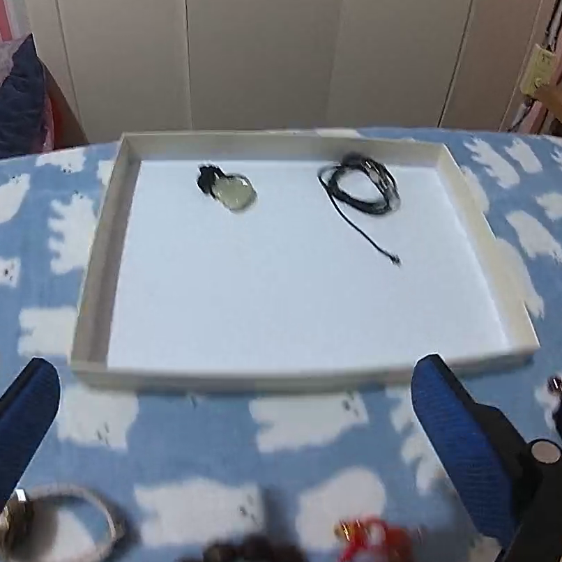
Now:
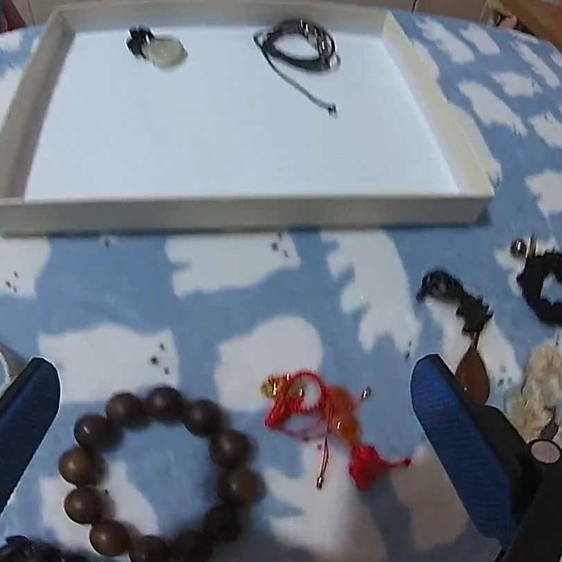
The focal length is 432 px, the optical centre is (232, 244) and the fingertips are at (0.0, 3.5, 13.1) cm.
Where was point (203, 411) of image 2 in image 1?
[287, 554]
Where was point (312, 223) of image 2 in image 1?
[378, 382]
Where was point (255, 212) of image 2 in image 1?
[331, 380]
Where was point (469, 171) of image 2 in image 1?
[518, 322]
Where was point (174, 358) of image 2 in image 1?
[260, 508]
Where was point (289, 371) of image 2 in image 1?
[359, 517]
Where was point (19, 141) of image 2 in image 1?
[98, 294]
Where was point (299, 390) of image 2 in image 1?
[366, 533]
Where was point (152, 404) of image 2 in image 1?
[244, 550]
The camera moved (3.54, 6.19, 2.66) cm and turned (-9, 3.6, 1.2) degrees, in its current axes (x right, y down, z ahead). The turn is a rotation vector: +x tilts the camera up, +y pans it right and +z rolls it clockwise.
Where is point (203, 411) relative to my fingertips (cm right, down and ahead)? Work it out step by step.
Match in image 1: (287, 554)
Lens distortion: too large to triangulate
Depth by eye ~ 19.3 cm
Right of the camera ~ -1.4 cm
Down from the camera ~ 7.9 cm
Offset = (right, down, depth) - fingertips = (-1.4, 7.9, 19.3) - (0.0, 3.5, 13.1) = (-1.4, 4.4, 6.2) cm
Between the fingers? no
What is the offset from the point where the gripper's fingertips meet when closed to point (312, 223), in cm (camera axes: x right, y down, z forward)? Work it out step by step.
Match in image 1: (378, 382)
Lens distortion: too large to triangulate
Depth by eye ~ 26.2 cm
Right of the camera = (x - centre x) * depth / focal length = (312 - 232) * 26.2 / 432 = 4.9 cm
Down from the camera = (y - centre y) * depth / focal length = (223 - 244) * 26.2 / 432 = -1.3 cm
Offset = (right, down, depth) - fingertips = (4.9, -1.3, 26.2) - (0.0, 3.5, 13.1) = (4.9, -4.8, 13.1) cm
Between the fingers? no
